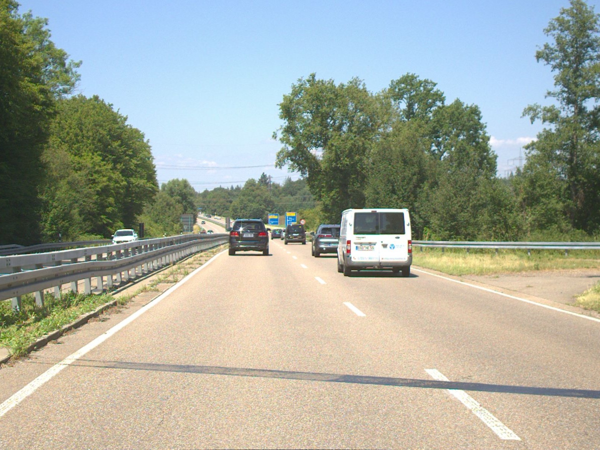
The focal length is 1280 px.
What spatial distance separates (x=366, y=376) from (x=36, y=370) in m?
3.27

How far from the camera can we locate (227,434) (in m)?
9.05

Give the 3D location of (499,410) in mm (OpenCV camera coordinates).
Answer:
(1580, 1464, 10221)

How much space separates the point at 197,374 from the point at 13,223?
65143mm

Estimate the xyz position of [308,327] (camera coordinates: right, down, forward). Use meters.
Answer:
(0.12, 1.47, 18.56)

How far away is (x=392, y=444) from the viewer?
868 centimetres

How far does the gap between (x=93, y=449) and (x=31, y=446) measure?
424 millimetres

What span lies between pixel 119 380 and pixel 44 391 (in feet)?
2.95

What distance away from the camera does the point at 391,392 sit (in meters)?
11.2

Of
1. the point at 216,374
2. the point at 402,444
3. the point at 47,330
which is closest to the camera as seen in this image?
the point at 402,444

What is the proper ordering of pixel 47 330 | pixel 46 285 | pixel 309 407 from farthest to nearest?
pixel 46 285 > pixel 47 330 > pixel 309 407

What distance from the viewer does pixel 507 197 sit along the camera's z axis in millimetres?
73971

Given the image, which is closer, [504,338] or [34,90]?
[504,338]

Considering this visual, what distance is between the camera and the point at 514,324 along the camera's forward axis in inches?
776

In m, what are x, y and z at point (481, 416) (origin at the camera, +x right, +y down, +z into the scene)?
(1.40, 1.47, 9.98)

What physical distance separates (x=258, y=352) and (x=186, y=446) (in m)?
6.19

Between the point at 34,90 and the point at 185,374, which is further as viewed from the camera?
the point at 34,90

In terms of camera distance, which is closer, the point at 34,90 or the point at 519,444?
the point at 519,444

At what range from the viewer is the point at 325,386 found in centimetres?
1173

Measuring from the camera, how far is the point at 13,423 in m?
9.51

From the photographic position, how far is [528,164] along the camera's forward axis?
74332 mm

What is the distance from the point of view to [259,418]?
9.83 m

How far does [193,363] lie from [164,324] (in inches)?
222
